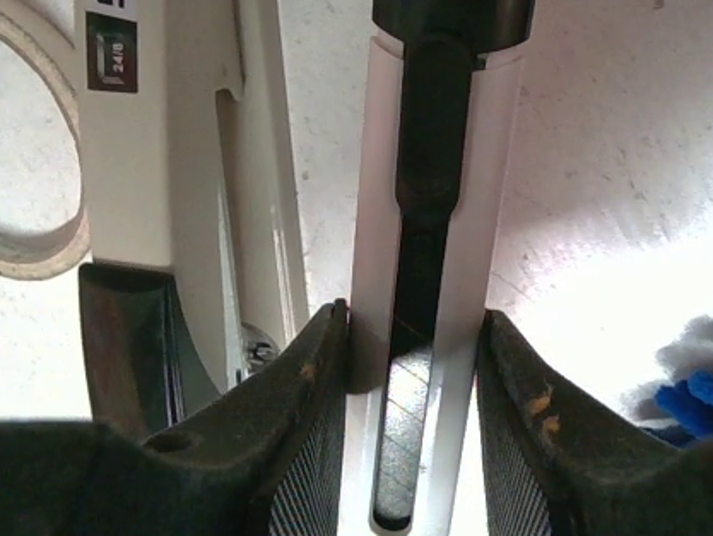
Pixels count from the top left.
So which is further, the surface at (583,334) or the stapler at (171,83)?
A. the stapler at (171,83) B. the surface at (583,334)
B.
